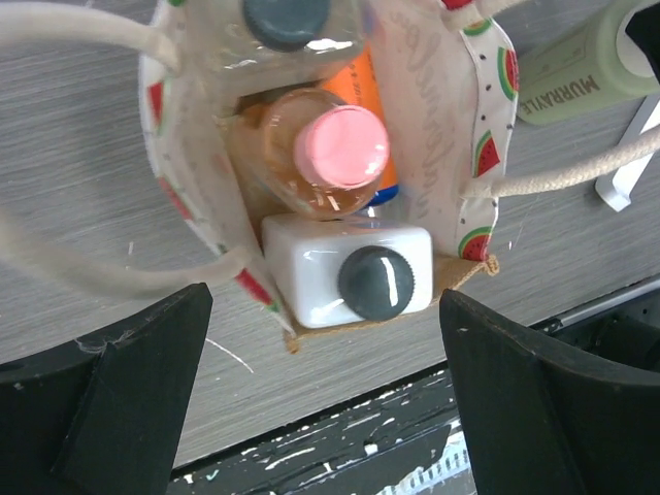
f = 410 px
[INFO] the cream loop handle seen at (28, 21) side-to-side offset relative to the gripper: left: 8 centimeters
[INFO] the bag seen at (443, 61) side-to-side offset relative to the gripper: right: 8 centimeters
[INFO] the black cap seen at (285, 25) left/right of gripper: left
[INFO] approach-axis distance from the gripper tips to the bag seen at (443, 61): 18 centimeters
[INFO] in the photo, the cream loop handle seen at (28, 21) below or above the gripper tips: above
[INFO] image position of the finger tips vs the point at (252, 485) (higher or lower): higher
